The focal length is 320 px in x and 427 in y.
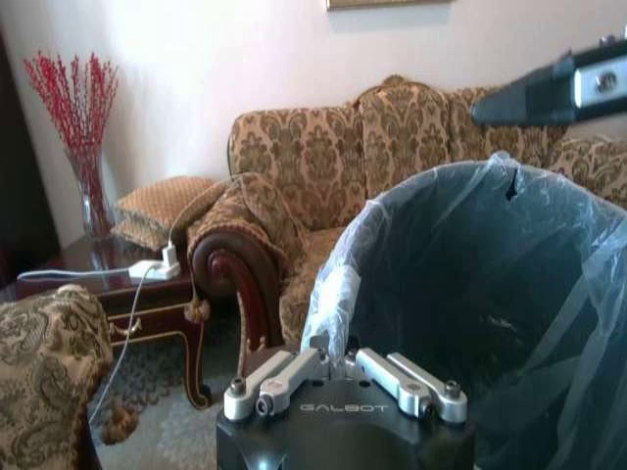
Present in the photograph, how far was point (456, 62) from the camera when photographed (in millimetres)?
2092

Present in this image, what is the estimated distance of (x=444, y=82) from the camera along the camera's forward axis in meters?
2.11

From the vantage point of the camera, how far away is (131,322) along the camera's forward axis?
1.34m

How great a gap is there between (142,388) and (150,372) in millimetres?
83

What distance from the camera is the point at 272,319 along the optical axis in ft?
4.28

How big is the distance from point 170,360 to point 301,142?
44.48 inches

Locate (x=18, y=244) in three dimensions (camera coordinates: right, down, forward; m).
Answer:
(-1.598, 0.031, 1.689)

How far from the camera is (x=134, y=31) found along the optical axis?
1.83 meters

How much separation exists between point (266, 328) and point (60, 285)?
2.982 feet

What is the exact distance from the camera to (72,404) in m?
0.70

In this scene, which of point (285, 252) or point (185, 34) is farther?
point (185, 34)

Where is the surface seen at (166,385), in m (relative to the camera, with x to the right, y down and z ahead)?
(-0.754, 0.555, 1.577)

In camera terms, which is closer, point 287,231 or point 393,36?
point 287,231

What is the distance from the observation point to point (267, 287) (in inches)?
50.54

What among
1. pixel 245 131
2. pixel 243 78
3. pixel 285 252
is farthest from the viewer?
pixel 243 78

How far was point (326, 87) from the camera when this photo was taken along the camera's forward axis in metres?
2.02

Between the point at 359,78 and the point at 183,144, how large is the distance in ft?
3.77
